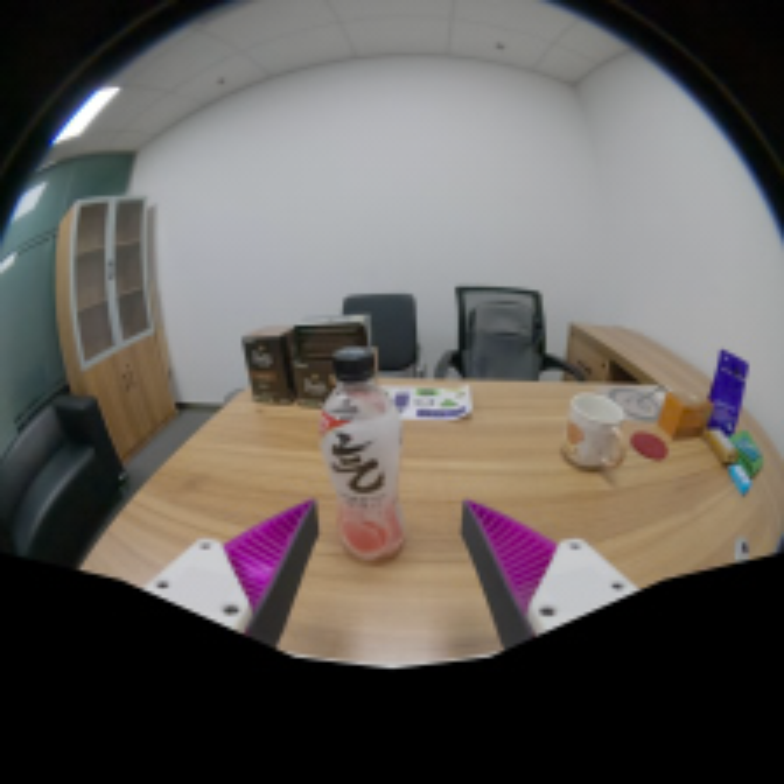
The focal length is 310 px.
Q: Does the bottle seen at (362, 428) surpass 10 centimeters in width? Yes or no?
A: No
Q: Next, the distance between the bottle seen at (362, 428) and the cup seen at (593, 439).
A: Somewhere around 33.1 centimeters.
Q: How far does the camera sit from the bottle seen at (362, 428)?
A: Estimated at 21.0 centimeters.
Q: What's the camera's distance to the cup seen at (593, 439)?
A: Estimated at 35.2 centimeters.
